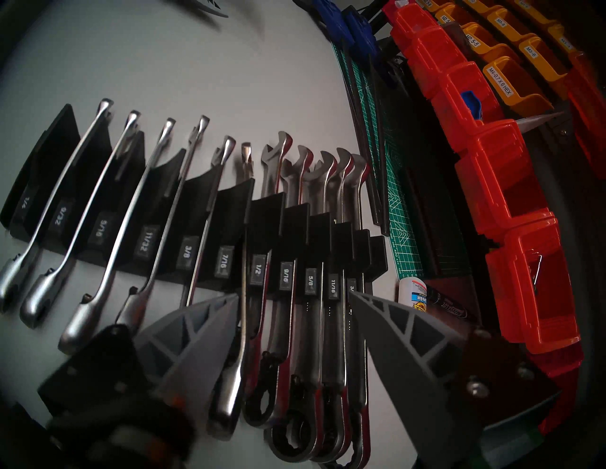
**Question:** Which one is more distant from the lens: the marker located at <448, 304> or the point at <103, 251>?
1: the marker located at <448, 304>
2: the point at <103, 251>
**Answer:** 1

**Question:** Find the distance between the glue bottle located at <409, 291> and the camera.
1: 8.5 inches
2: 4.3 inches
3: 2.1 inches
**Answer:** 1

**Question:** Between the point at <198, 139> and the point at <477, 40>, how far is it?
1: 5.1 inches
2: 9.7 inches
3: 18.2 inches
4: 34.4 inches
**Answer:** 3

**Question:** Tell me the distance from the viewpoint to the point at <345, 212>.
1: 3.5 inches
2: 7.3 inches
**Answer:** 2

**Question:** The point at <407, 81> and the point at <349, 236>: which is further from the camera?
1: the point at <349, 236>
2: the point at <407, 81>
**Answer:** 2

**Question:** What depth would a depth sensor at the camera report for the point at <198, 139>?
1: 10.5 inches
2: 6.0 inches
**Answer:** 2

**Question:** Find the depth of the point at <477, 40>.
1: 24.1 inches
2: 11.2 inches
**Answer:** 2

